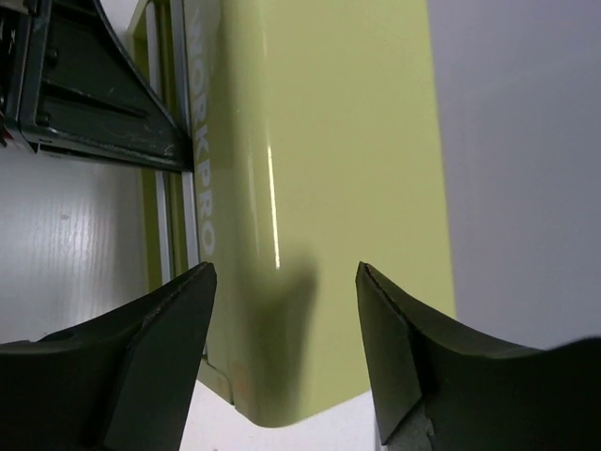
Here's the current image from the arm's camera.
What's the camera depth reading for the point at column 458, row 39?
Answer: Around 43.3 cm
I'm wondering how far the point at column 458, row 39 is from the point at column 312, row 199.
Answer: Around 38.2 cm
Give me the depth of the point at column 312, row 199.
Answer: Around 17.4 cm
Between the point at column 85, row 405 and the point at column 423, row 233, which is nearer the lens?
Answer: The point at column 85, row 405
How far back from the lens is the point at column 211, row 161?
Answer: Around 18.3 cm
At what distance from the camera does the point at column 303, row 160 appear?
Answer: Around 17.2 cm
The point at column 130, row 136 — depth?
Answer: Around 18.6 cm
